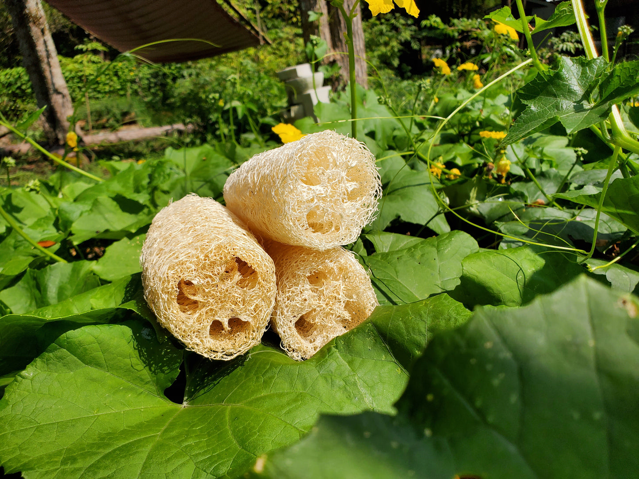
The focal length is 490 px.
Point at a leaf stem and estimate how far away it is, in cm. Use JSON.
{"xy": [601, 199], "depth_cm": 48.5}
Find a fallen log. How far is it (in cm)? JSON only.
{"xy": [132, 134], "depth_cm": 386.0}
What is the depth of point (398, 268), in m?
0.613
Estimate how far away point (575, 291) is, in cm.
27.1
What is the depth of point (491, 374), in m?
0.268
